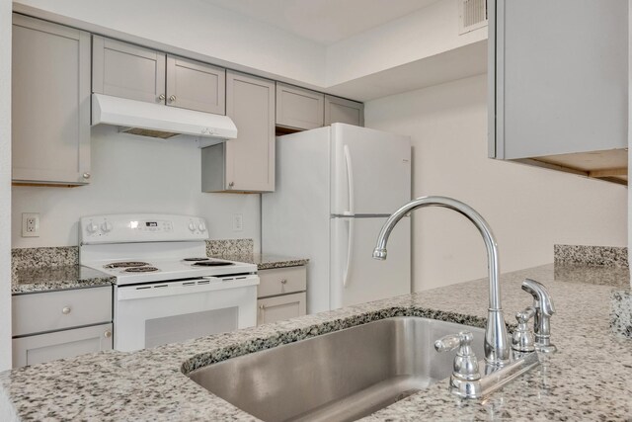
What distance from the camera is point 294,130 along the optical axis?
3.49m

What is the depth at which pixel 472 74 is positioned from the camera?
10.2ft

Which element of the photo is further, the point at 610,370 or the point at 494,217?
the point at 494,217

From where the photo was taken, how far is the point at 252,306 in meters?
2.57

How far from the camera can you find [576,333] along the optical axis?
40.6 inches

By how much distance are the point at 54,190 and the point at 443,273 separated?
2.66 metres

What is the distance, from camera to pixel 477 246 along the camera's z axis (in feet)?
10.4

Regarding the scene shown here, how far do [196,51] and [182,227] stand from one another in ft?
3.69

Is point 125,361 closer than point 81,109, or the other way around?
point 125,361

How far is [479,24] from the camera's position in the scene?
2.49 m

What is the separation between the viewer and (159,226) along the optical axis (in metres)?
2.86

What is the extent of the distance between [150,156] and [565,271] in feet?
8.31

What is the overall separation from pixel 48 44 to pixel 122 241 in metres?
1.14

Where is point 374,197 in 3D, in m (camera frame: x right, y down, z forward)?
(0.41, -0.10, 3.11)

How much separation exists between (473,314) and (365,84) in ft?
8.02

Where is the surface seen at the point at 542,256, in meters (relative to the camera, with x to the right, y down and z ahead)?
(1.47, 0.29, 2.86)

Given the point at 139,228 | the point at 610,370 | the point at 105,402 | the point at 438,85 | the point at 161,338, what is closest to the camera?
the point at 105,402

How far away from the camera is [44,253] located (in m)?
2.47

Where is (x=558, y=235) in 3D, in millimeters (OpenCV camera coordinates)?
(1528, 156, 2791)

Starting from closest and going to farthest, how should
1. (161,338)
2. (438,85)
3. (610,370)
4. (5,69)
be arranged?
(610,370)
(5,69)
(161,338)
(438,85)

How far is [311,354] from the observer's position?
1.09 meters

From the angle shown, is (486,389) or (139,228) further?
(139,228)

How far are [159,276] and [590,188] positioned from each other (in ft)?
8.22
